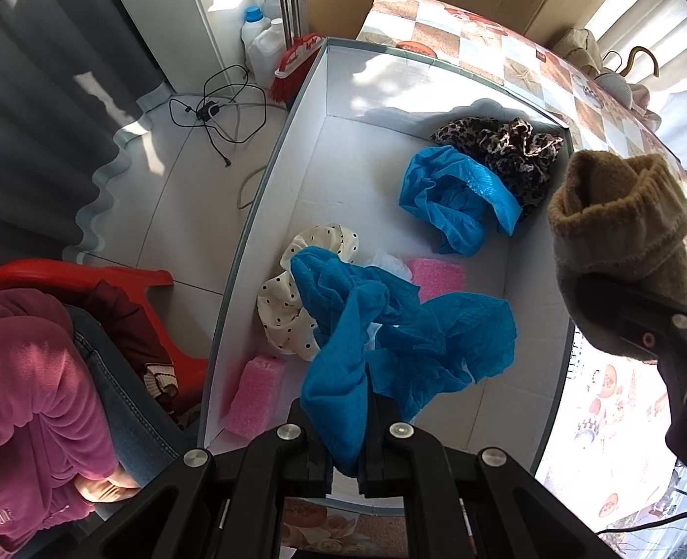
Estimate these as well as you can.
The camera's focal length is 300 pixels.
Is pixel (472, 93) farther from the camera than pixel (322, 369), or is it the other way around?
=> pixel (472, 93)
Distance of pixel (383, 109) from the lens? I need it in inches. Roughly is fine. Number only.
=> 9
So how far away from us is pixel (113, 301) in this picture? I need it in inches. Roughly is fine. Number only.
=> 17
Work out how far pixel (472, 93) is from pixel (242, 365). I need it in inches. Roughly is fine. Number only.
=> 10
